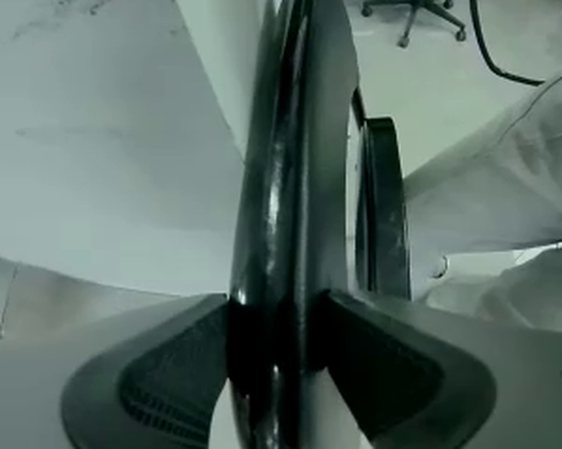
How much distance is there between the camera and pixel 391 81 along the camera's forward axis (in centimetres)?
130.1

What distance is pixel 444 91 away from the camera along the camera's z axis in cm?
123.2

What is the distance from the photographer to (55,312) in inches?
40.88

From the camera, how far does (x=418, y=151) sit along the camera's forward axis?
3.795ft

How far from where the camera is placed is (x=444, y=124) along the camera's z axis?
1.173 meters

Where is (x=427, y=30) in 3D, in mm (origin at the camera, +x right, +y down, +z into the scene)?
(941, -1160, 1384)

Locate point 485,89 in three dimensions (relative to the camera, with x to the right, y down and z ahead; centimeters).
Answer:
(110.0, -65.9, 119.7)

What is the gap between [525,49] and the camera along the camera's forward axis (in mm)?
1279

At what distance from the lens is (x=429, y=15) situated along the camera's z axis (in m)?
1.425

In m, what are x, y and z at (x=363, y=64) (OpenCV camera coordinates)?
(0.469, -0.864, 1.363)

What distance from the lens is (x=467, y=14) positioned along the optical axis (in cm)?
139.7

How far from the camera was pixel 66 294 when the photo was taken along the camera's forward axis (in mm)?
1093
